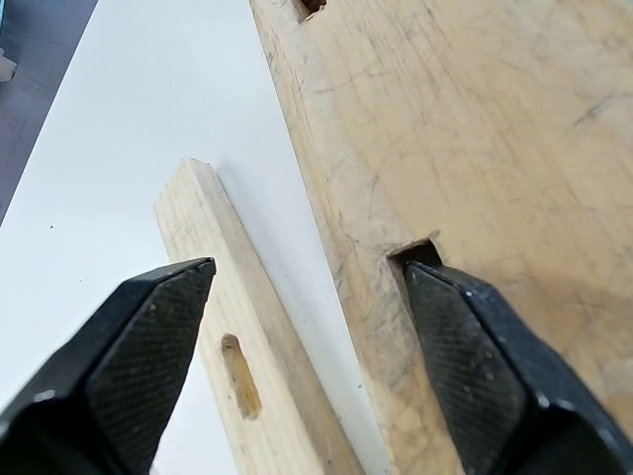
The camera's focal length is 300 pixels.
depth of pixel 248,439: 11.3 cm
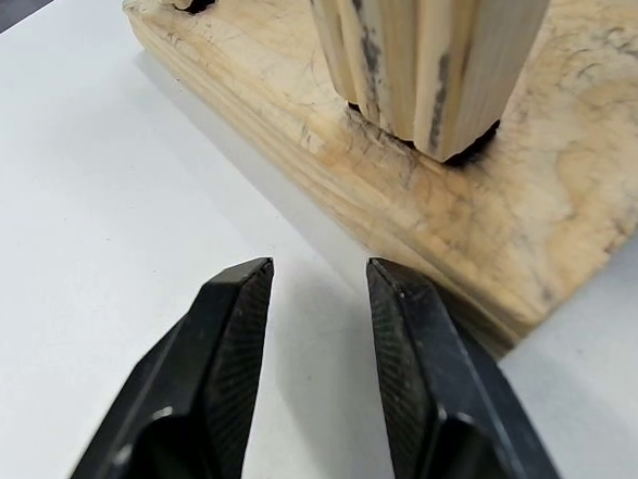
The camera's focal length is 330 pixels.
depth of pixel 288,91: 11.7 cm
